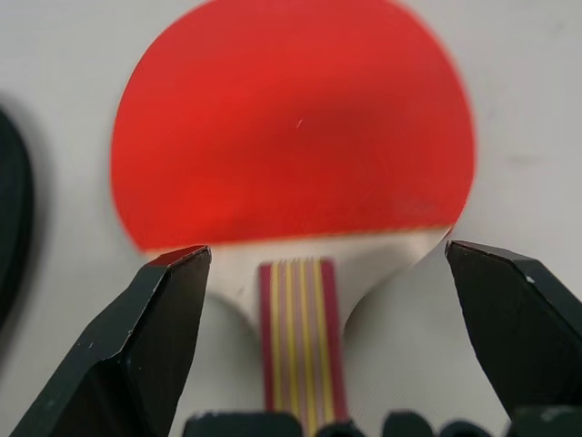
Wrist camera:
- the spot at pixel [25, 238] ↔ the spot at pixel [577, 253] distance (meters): 0.22
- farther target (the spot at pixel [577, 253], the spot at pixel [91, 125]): spot at pixel [91, 125]
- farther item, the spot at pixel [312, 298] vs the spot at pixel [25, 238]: spot at pixel [25, 238]
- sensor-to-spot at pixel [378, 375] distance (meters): 0.13
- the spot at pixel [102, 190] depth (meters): 0.17
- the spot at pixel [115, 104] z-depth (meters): 0.18
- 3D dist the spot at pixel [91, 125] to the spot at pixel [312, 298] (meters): 0.14
